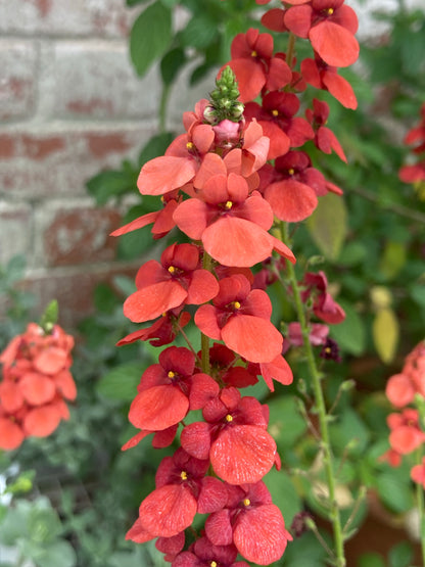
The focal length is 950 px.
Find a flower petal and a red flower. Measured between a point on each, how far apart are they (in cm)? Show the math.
Flower petal: pixel (242, 454), depth ~ 23.6 cm
Red flower: pixel (230, 222), depth ~ 23.6 cm
Offset in the image plane ~ 5.8 cm
Depth offset = 23.6 - 23.6 = 0.0 cm
Distance = sqrt(offset in the image plane**2 + depth offset**2) = sqrt(5.8**2 + 0.0**2) = 5.8 cm
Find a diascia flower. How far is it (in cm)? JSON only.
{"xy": [177, 498], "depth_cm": 24.3}
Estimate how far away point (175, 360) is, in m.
0.251
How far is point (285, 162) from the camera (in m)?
0.292
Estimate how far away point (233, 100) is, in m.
0.246
